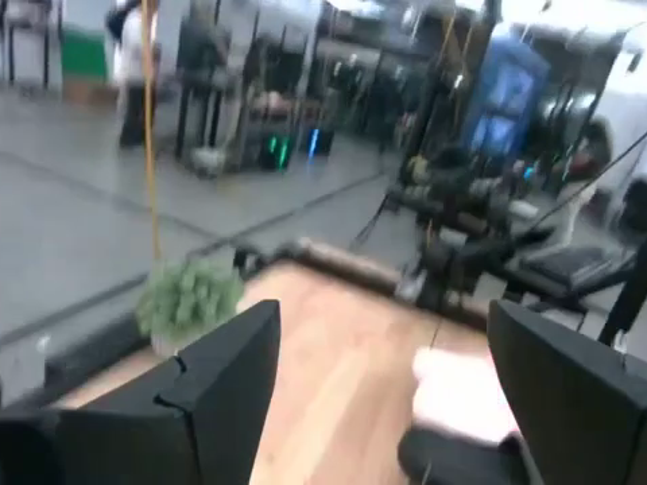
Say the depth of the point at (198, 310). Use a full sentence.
The camera is separated from the point at (198, 310) by 59.1 cm.
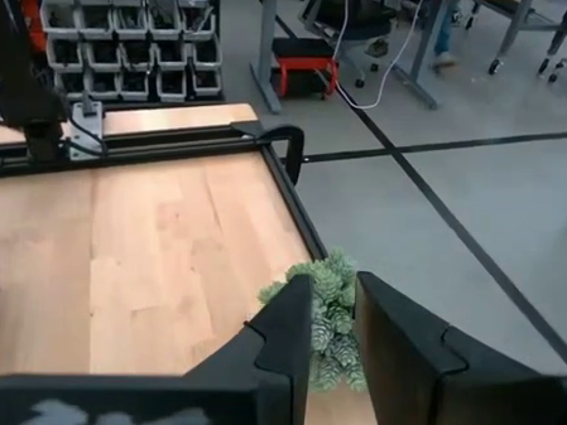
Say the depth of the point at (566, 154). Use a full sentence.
The camera is separated from the point at (566, 154) by 271.1 cm.
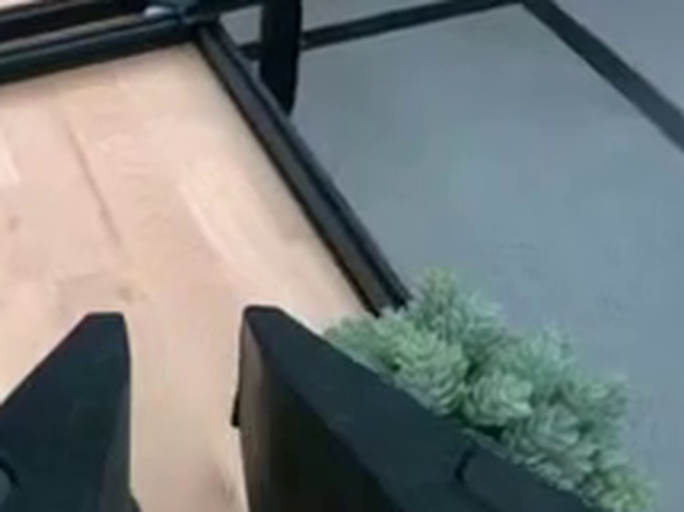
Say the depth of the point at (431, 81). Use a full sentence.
The camera is separated from the point at (431, 81) by 227.8 cm.
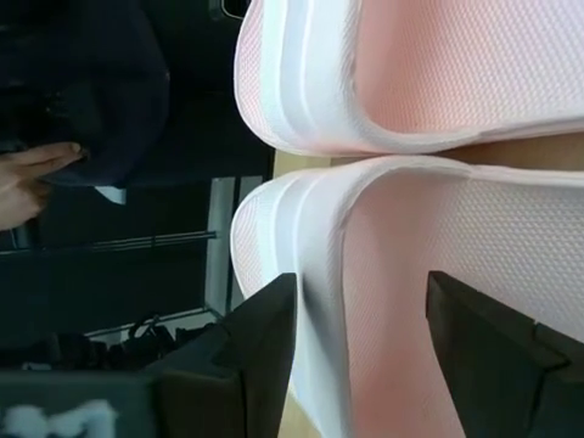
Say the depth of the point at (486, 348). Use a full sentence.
The camera is separated from the point at (486, 348) by 7.1 cm.
